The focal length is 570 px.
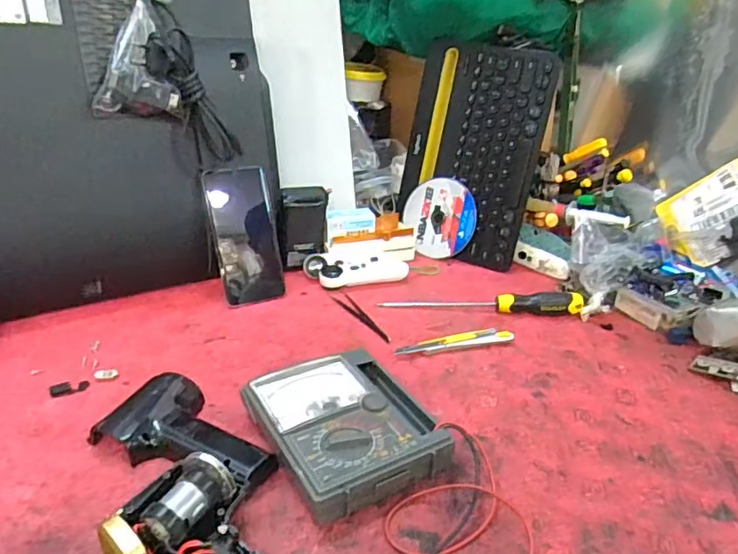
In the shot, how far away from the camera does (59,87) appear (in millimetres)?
595

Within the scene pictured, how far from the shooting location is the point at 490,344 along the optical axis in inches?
24.40

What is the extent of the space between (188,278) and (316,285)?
153 mm

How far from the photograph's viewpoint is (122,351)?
0.593 meters

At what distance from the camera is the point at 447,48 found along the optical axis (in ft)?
2.567

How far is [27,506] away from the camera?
0.422 metres

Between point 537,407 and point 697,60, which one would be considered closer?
point 537,407

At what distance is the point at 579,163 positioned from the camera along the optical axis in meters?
0.777

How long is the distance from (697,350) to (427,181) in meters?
0.412

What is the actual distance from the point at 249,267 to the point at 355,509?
0.351m

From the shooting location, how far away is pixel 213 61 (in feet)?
2.148

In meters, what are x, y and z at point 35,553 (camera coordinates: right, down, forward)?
(-0.216, 0.180, 0.388)

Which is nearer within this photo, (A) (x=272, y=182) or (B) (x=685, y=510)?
(B) (x=685, y=510)

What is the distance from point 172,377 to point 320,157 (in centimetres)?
39.5

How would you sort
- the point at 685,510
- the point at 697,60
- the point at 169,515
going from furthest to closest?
the point at 697,60 → the point at 685,510 → the point at 169,515

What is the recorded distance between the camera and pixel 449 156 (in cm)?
79.8

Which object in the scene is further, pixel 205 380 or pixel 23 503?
pixel 205 380

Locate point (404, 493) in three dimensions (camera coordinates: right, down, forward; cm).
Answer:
(2.8, 16.8, 44.2)

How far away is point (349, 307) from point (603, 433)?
1.042 ft

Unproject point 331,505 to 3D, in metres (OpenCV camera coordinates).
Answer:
(-0.026, 0.160, 0.402)

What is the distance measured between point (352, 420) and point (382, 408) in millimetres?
27

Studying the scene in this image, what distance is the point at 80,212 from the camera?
0.637 meters

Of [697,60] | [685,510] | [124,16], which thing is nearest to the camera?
[685,510]
